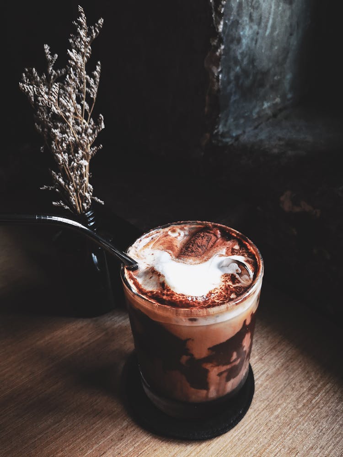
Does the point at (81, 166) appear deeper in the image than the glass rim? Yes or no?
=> Yes
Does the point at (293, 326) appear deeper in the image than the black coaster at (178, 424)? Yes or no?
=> Yes
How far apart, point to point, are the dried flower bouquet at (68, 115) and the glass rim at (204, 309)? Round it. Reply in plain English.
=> distance from the dried flower bouquet at (68, 115) to the glass rim at (204, 309) is roughly 16cm
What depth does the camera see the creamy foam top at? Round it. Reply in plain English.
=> The creamy foam top appears at a camera distance of 36cm.
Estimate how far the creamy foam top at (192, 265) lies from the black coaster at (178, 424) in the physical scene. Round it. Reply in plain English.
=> Measured point to point, the black coaster at (178, 424) and the creamy foam top at (192, 265) are 11cm apart.
